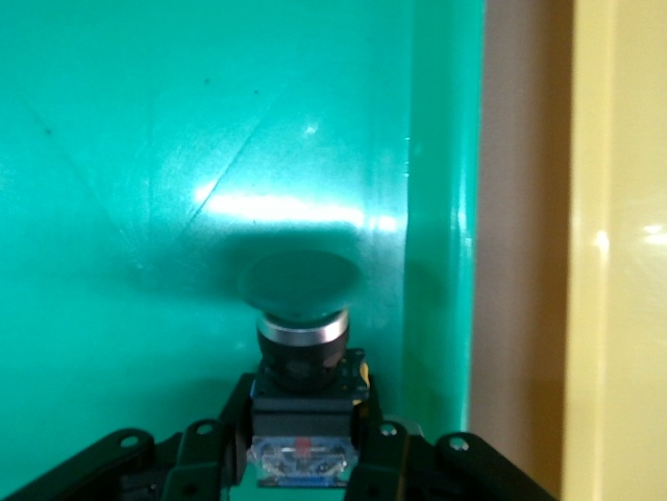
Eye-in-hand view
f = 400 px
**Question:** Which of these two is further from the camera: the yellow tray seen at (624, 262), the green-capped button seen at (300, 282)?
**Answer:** The yellow tray is more distant.

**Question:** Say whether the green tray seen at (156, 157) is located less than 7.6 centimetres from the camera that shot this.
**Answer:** No

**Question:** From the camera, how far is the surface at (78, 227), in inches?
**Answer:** The camera is 6.4 inches from the surface at (78, 227).

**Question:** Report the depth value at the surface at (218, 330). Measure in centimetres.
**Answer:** Roughly 16.8 centimetres.

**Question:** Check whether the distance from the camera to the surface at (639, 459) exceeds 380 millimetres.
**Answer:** No

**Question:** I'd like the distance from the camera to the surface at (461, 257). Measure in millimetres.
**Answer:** The depth is 153 millimetres.

